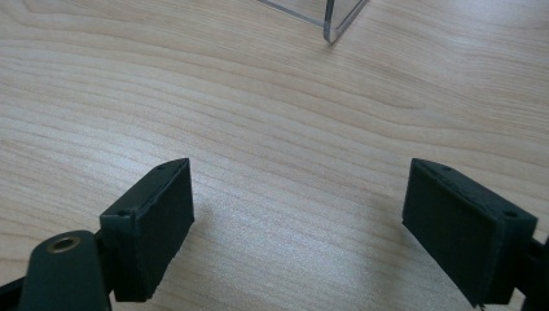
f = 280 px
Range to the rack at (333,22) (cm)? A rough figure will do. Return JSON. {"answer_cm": 17}
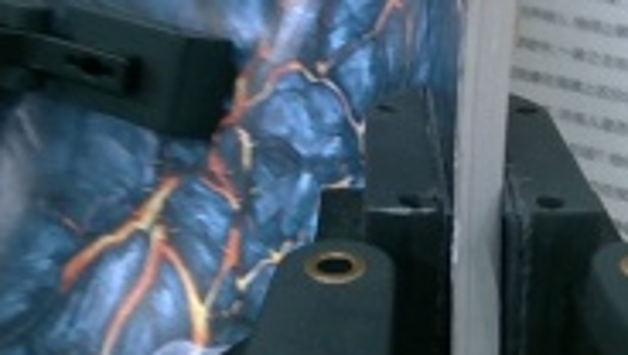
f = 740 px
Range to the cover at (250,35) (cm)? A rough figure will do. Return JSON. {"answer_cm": 18}
